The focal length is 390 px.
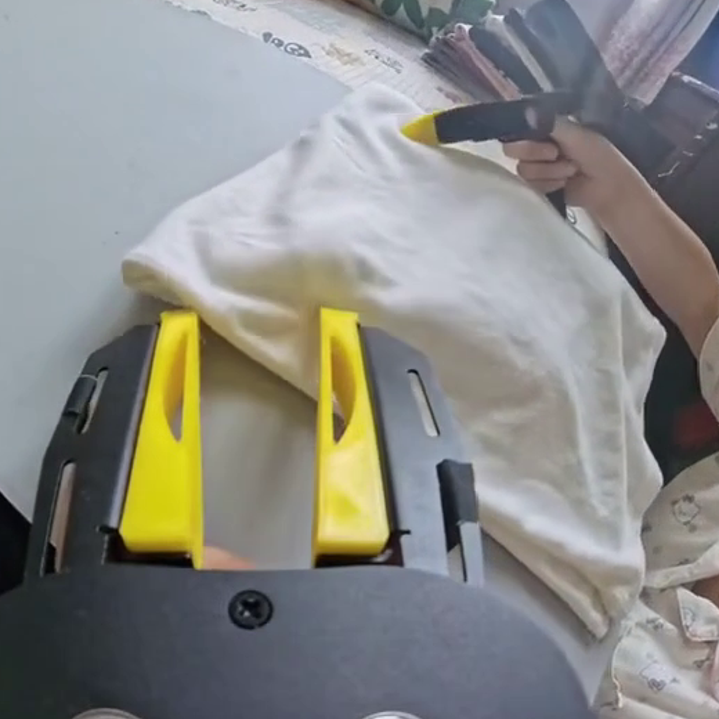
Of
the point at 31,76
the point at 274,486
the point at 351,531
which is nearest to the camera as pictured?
the point at 351,531

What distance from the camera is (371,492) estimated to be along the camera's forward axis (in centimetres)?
7.6

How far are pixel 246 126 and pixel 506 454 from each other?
31.0cm

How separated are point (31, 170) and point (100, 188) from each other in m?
0.06

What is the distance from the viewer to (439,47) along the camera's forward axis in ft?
2.05

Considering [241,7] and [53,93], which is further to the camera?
[241,7]

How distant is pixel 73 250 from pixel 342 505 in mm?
200

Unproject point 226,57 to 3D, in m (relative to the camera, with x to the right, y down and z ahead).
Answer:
(-0.131, -0.332, 0.324)

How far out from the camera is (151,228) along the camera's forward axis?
0.20 meters

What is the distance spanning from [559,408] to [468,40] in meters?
0.73

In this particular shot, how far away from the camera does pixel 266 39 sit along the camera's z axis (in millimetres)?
404

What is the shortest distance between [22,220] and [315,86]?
34.3 cm

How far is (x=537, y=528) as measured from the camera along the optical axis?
8.21 inches

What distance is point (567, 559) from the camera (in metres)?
0.21

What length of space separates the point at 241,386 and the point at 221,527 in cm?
6.3

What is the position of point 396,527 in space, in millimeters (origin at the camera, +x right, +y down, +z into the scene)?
(8, 31, 71)

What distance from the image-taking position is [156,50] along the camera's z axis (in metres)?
0.28

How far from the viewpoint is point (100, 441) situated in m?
0.07

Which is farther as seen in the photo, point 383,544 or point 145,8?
point 145,8

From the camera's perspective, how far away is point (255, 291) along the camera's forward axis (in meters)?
0.18

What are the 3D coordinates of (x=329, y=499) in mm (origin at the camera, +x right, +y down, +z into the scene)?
(-5, 27, 73)

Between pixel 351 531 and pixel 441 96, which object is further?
pixel 441 96

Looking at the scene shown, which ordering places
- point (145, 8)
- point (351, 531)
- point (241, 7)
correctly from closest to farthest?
point (351, 531)
point (145, 8)
point (241, 7)
